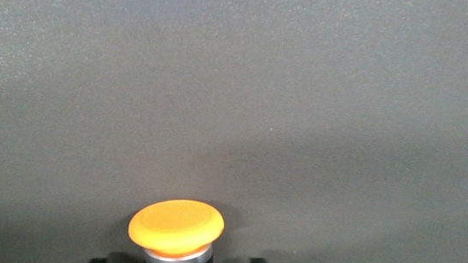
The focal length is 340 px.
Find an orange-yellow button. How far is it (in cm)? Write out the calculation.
Pixel: (176, 227)
Endpoints: (129, 228), (222, 228)
Size in the image = 222 - 129 = 93 px
True size ≈ 3.8 cm
Depth = focal length * true size / size in the image = 340 * 3.8 / 93 = 13.9 cm
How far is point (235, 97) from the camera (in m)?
0.151
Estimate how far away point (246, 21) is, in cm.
14.5
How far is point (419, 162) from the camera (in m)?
0.161
